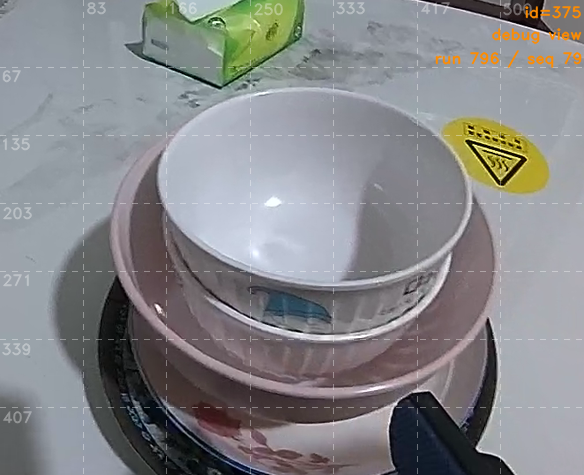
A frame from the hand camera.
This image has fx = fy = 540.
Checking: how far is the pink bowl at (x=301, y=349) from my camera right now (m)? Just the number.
0.180
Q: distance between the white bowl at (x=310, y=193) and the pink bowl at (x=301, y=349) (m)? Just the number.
0.092
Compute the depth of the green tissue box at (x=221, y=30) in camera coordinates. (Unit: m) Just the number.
0.424
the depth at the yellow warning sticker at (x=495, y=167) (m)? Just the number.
0.420
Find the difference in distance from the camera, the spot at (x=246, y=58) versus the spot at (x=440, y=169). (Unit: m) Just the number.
0.241
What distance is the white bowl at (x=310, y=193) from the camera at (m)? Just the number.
0.251
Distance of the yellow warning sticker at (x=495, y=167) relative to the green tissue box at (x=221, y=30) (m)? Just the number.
0.249
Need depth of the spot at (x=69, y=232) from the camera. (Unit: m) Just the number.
0.321
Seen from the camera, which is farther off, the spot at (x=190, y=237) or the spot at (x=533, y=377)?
spot at (x=533, y=377)
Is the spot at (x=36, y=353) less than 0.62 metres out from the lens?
yes
